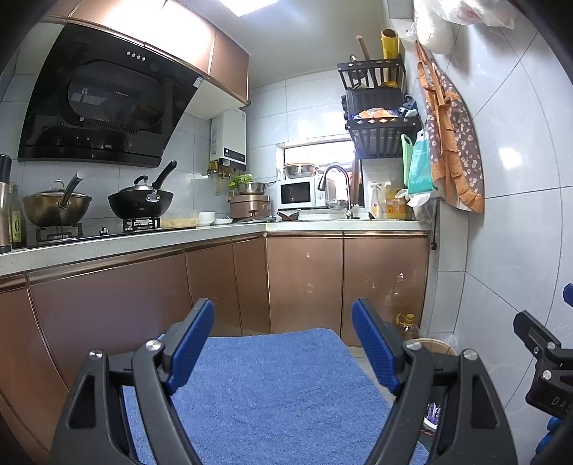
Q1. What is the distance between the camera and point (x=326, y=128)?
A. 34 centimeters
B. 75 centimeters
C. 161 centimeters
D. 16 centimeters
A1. C

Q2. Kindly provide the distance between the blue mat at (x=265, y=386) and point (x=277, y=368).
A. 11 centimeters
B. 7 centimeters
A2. B

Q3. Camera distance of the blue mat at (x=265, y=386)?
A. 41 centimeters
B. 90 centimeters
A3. A

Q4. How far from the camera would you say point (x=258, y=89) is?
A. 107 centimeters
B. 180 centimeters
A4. B

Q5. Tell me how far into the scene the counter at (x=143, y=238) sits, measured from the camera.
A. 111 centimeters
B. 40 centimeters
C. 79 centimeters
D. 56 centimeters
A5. D

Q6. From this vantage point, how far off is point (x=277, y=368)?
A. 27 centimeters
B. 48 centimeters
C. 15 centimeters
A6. B

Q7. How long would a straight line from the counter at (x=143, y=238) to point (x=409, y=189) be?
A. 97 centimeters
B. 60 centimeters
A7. A

